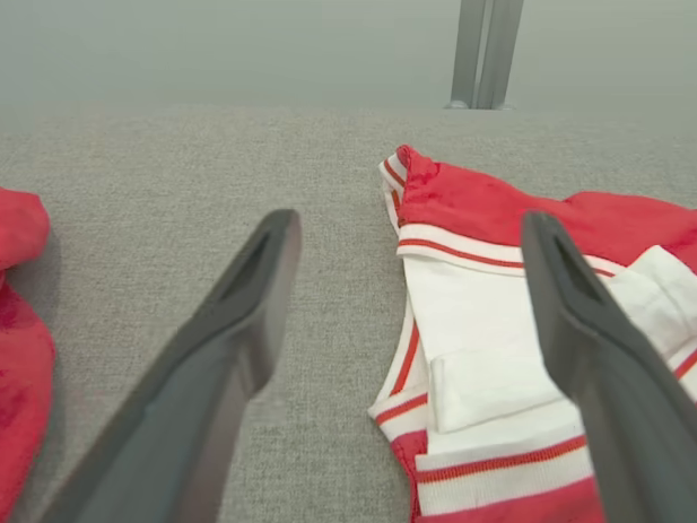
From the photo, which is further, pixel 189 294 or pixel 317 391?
pixel 189 294

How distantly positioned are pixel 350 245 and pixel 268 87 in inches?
20.27

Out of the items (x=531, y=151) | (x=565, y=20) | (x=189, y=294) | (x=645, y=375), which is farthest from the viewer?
(x=565, y=20)

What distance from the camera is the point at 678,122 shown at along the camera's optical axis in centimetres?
42.8

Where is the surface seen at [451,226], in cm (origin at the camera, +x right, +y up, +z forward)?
(5.1, 1.7, 26.9)

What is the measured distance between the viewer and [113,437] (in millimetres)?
66

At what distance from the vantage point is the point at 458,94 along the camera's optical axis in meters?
0.75

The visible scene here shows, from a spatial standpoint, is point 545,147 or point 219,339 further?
point 545,147

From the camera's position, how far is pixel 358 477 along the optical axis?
0.680 ft

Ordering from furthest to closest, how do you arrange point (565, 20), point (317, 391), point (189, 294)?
point (565, 20), point (189, 294), point (317, 391)

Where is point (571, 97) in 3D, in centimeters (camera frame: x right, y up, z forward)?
(31.3, 23.0, 73.7)

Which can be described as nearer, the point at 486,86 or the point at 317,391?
the point at 317,391

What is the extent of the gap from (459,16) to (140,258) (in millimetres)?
557

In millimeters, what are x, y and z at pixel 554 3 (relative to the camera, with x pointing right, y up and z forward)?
(263, 329, 657)

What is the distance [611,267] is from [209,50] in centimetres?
61.8

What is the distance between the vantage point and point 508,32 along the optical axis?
0.68m

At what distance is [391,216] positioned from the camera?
0.31 meters

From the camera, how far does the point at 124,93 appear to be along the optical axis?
74.6cm

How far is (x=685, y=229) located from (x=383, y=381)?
17.9cm

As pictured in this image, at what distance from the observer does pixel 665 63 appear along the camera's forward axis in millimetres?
704

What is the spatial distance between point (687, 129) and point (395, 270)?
0.30 m

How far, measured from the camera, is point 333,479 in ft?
0.68

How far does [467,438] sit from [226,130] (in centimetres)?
29.7
